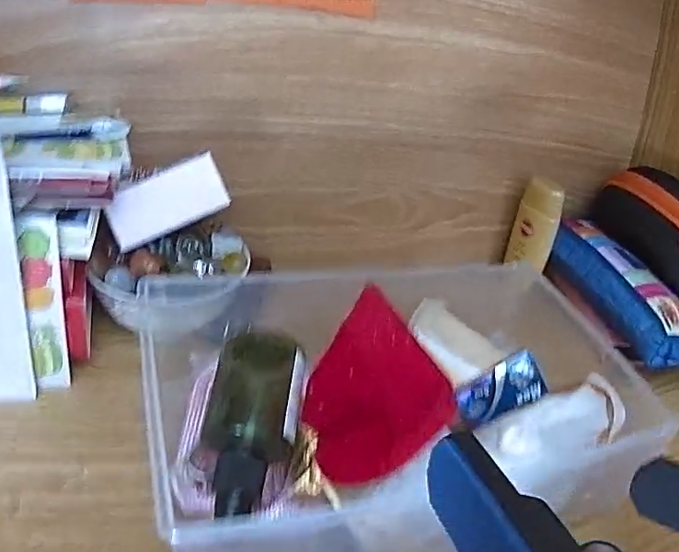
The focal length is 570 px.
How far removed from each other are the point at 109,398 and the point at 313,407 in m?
0.137

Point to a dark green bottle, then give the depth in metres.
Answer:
(255, 398), 0.235 metres

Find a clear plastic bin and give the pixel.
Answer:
(400, 518)

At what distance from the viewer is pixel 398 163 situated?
17.59 inches

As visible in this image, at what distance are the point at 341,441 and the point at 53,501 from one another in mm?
145

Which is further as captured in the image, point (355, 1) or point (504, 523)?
point (355, 1)

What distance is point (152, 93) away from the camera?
351 millimetres

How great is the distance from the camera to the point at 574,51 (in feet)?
1.481

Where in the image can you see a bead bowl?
[171,275]

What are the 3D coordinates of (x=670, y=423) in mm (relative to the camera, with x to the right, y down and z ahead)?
(178, 73, 254)

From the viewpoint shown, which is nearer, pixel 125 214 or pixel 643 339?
pixel 125 214

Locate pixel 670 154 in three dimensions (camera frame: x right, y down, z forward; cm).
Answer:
(33.5, -11.6, 48.3)

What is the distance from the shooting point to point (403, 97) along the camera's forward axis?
41.9 centimetres

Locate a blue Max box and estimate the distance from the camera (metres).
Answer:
[503, 385], 0.288 metres

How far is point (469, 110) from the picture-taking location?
44.6 centimetres

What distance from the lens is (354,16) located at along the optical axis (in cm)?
37.4

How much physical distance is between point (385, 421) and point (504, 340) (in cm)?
21.0

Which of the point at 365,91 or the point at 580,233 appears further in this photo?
the point at 580,233

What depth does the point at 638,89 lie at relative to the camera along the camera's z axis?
494 mm

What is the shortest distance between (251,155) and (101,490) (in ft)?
0.828

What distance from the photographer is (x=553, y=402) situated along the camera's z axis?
23.4cm

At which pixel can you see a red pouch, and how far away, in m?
[367, 398], 0.222 m
